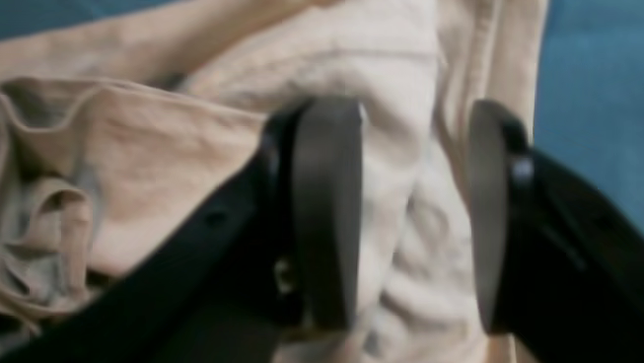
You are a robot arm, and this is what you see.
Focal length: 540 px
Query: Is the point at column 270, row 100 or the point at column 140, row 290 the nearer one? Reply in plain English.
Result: Of the point at column 140, row 290 and the point at column 270, row 100, the one nearer the lens is the point at column 140, row 290.
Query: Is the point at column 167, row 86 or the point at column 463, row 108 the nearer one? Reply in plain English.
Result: Of the point at column 463, row 108 and the point at column 167, row 86, the one nearer the lens is the point at column 463, row 108.
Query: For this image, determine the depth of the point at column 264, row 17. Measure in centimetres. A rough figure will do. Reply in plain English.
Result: The estimated depth of the point at column 264, row 17 from the camera is 22 cm.
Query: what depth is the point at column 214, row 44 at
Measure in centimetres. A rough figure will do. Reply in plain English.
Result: Along the camera's viewing axis, the point at column 214, row 44 is 23 cm out.
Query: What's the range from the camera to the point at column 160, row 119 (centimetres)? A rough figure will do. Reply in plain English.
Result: From the lens, the point at column 160, row 119 is about 22 cm away.
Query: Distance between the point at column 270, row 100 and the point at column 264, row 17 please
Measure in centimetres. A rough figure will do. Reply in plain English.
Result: The distance separating the point at column 270, row 100 and the point at column 264, row 17 is roughly 3 cm.
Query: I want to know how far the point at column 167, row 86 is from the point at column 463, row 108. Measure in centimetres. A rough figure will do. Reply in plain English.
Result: From the point at column 167, row 86 to the point at column 463, row 108 it is 12 cm.
